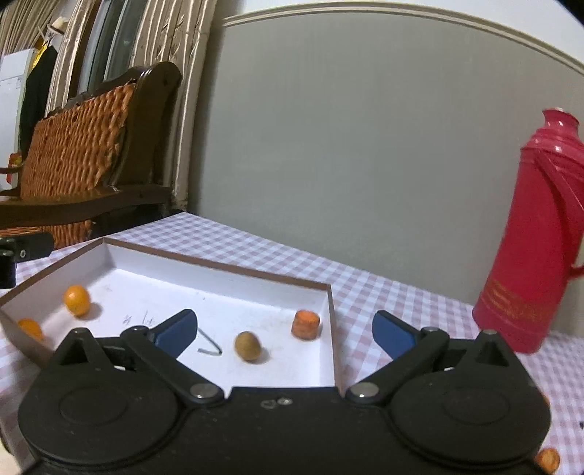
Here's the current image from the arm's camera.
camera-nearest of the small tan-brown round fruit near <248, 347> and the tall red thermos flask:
the small tan-brown round fruit
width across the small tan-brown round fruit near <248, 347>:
28 mm
